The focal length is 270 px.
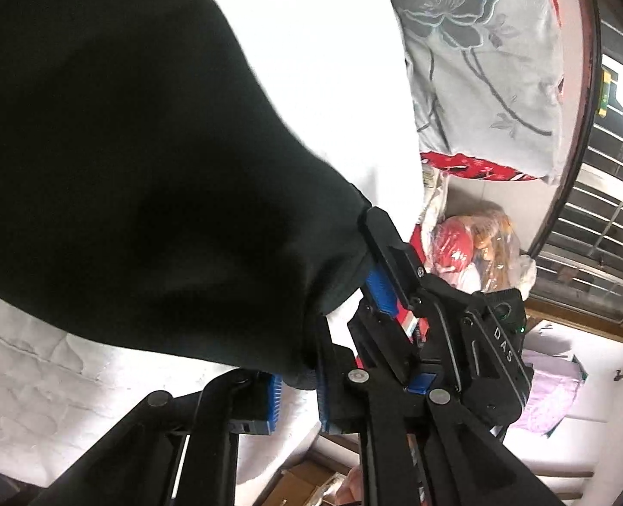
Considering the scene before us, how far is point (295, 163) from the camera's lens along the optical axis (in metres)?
0.138

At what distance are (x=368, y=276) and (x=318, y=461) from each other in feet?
6.684

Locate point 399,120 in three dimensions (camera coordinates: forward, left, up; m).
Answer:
(0.278, -0.105, 0.158)

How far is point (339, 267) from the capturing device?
0.145m

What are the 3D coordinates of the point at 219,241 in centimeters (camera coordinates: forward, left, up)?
(10.8, 3.9, 0.5)

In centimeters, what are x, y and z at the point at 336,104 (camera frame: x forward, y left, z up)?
(16.2, -1.8, 10.1)

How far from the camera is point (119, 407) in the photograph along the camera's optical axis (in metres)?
0.086

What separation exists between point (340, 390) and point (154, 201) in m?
0.091

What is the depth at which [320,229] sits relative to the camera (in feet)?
0.465

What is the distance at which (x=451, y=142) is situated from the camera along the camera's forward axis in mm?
356

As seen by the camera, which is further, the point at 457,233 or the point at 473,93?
the point at 457,233

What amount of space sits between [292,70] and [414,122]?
0.295 meters

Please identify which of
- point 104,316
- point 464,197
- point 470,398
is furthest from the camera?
point 464,197

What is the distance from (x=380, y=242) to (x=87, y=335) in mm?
136

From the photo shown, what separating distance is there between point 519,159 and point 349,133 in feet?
1.029

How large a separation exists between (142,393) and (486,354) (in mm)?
162

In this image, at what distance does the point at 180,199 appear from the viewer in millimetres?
93

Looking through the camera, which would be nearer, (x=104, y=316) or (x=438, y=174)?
(x=104, y=316)

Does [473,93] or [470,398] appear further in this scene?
[473,93]

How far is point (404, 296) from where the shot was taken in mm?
122

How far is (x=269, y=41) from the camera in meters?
0.100

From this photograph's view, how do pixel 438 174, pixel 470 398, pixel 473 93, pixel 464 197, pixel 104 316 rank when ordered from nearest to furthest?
pixel 104 316
pixel 470 398
pixel 473 93
pixel 438 174
pixel 464 197

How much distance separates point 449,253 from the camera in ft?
2.391
